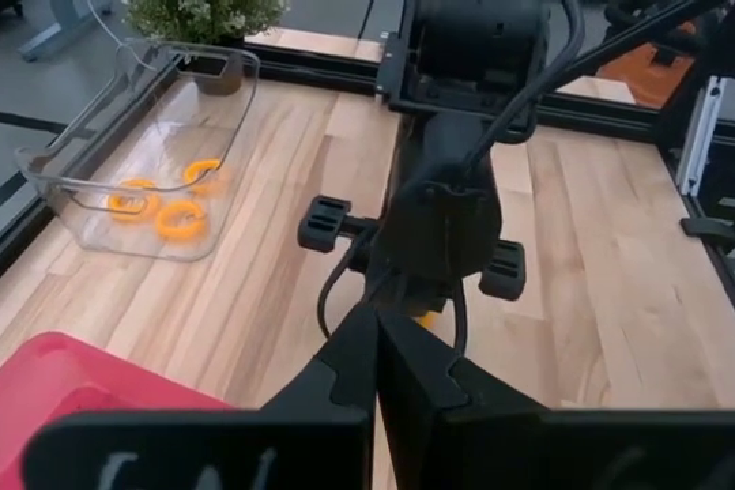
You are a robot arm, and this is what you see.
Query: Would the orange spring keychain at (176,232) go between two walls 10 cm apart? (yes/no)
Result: Yes.
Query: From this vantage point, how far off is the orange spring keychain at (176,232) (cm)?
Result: 46.4 cm.
